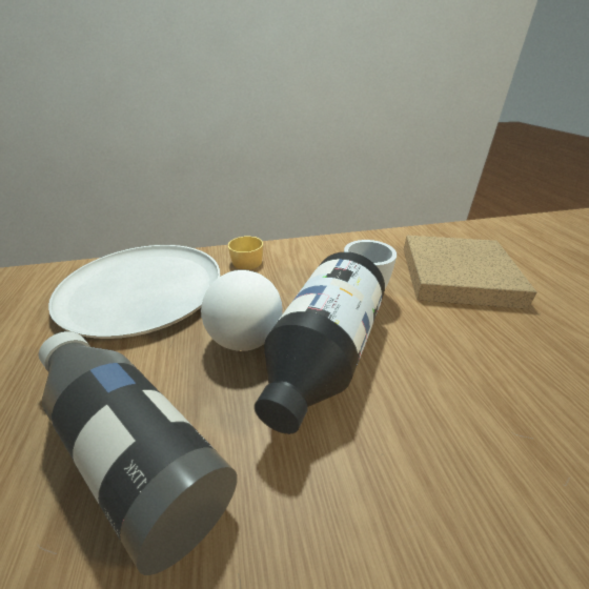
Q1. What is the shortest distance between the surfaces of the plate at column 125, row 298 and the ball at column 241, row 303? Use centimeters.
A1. about 2.8 cm

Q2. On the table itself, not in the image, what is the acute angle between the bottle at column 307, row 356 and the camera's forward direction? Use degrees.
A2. about 24 deg

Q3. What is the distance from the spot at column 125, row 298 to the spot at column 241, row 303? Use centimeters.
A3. about 16.6 cm

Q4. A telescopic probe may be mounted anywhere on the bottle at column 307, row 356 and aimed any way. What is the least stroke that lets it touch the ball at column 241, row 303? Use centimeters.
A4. about 0.4 cm

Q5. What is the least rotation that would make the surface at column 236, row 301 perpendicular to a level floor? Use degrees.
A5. about 51 deg

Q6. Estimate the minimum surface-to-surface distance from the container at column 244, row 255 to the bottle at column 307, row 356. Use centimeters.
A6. about 9.3 cm

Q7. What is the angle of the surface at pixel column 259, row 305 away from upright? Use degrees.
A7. about 38 deg

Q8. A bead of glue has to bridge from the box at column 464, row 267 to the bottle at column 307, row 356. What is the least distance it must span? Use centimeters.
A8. about 5.5 cm

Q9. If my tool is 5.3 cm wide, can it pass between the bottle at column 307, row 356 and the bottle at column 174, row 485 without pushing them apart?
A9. no

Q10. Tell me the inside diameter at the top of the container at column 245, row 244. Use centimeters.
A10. about 3.9 cm

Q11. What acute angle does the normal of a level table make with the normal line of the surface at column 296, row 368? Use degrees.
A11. about 34 deg

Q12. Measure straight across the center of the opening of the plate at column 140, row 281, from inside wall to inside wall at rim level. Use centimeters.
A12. about 16.1 cm

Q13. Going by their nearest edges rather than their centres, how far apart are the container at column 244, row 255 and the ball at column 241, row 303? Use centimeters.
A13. about 8.2 cm

